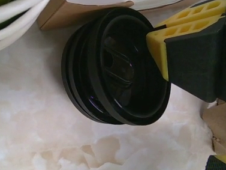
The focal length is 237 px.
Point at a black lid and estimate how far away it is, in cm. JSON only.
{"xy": [118, 74], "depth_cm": 19.9}
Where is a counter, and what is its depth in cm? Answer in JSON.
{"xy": [20, 131], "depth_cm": 18.6}
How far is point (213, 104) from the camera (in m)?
0.29
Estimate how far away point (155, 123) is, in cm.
24.7
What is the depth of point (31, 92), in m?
0.19
